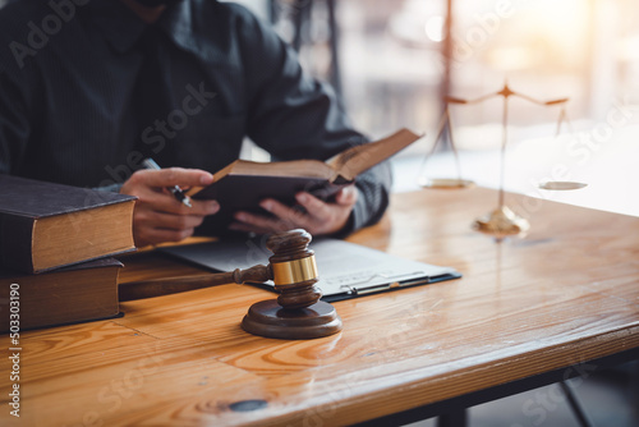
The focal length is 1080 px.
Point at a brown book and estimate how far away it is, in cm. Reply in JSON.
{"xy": [292, 178], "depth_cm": 110.5}
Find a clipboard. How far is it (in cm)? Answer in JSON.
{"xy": [330, 263], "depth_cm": 111.9}
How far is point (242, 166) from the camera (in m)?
1.06
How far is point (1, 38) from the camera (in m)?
1.32
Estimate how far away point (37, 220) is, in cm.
91.2
